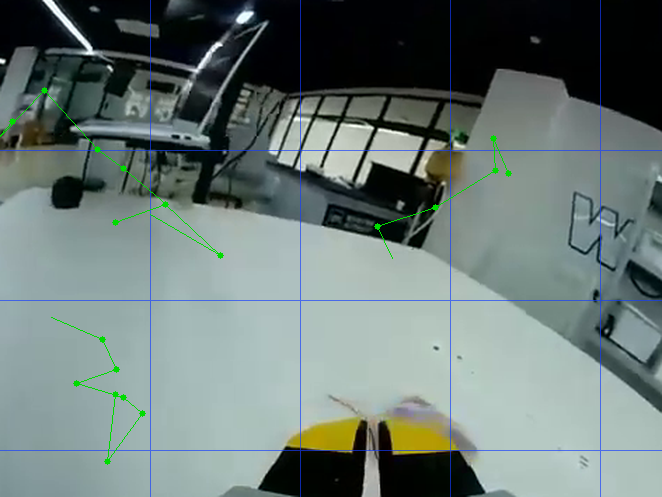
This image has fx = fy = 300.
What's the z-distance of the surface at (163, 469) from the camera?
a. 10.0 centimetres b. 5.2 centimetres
a.

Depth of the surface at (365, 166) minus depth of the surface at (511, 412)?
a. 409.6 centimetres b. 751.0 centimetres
a.

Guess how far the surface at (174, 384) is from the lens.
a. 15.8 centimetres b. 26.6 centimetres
a.

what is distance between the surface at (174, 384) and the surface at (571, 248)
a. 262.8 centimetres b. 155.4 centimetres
a.

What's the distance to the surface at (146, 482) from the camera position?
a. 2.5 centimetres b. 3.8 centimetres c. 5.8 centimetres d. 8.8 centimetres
d.

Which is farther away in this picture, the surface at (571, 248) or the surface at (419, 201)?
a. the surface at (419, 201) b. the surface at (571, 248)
a.

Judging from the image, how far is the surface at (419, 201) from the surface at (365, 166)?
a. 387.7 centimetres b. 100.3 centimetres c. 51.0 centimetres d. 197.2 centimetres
d.

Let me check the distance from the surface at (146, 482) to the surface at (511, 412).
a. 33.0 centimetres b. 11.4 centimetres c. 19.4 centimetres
a.

